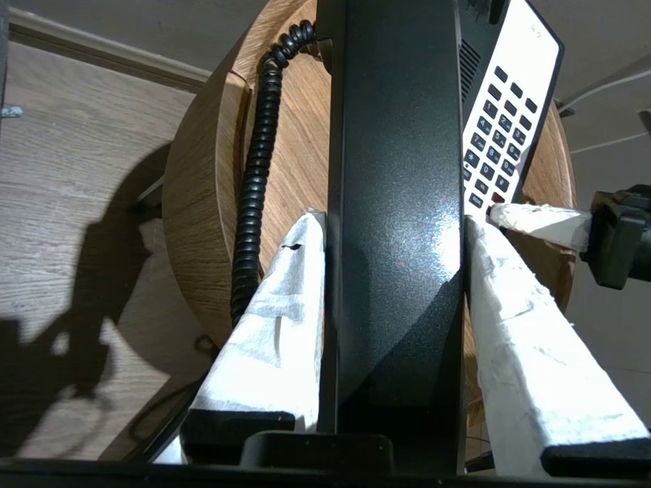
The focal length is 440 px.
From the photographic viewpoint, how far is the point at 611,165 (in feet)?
3.223

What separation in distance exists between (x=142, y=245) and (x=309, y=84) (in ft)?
1.848

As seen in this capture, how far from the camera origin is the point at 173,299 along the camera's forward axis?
811 millimetres

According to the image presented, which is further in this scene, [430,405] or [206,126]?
[206,126]

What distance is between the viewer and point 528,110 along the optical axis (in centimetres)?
36.7

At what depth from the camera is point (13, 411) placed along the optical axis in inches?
26.74

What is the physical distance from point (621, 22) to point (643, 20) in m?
0.030

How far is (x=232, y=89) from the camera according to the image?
278mm

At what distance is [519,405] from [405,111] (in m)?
0.072

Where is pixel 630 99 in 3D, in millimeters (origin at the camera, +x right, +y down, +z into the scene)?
(577, -274, 806)

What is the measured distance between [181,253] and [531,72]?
317mm

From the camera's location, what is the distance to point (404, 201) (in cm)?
10.4

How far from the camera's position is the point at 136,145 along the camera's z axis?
78.4 cm

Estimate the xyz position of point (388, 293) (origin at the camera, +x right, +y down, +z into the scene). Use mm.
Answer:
(15, 11, 100)

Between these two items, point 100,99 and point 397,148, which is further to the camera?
point 100,99

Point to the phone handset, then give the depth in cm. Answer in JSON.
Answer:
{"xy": [396, 170], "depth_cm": 10.5}

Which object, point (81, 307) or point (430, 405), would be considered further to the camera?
point (81, 307)

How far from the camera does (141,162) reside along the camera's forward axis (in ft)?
2.581
